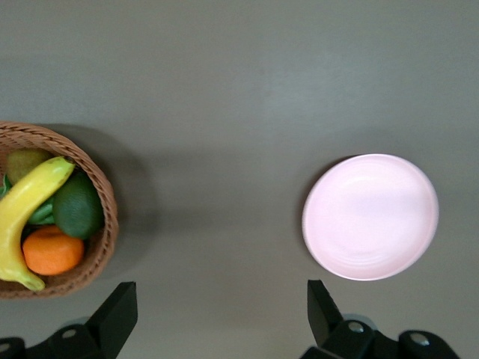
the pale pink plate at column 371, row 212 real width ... 20.2cm
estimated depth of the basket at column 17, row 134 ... 36.2cm
